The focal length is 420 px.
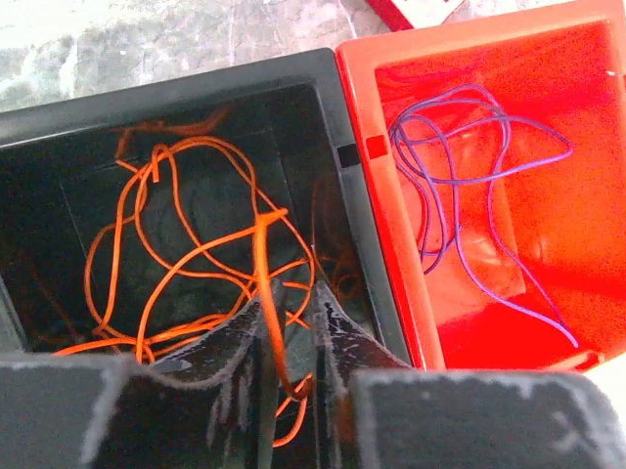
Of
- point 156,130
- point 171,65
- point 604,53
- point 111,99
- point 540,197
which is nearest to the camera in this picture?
point 111,99

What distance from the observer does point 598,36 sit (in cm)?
16.2

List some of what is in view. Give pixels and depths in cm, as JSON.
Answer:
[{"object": "red bin", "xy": [625, 195], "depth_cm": 17.4}, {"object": "black bin", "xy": [146, 93], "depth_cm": 12.1}]

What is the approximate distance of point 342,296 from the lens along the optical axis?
0.556 ft

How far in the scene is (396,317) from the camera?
0.145 m

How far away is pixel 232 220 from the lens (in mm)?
203

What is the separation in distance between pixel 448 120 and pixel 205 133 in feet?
0.424

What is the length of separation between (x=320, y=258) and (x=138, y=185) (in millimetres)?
85

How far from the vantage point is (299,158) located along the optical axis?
0.175m

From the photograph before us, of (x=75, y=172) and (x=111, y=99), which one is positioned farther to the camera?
(x=75, y=172)

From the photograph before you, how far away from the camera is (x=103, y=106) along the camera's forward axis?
119 mm

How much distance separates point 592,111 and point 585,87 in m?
0.011

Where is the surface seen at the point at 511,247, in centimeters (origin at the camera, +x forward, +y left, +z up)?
(24.2, -11.4, -0.8)

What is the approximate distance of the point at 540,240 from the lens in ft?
0.743

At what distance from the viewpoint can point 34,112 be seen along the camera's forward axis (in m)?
0.115

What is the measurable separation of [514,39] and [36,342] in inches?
7.34

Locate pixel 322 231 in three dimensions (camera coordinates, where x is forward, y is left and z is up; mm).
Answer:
(173, -4, 1)

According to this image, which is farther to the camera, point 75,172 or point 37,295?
point 75,172
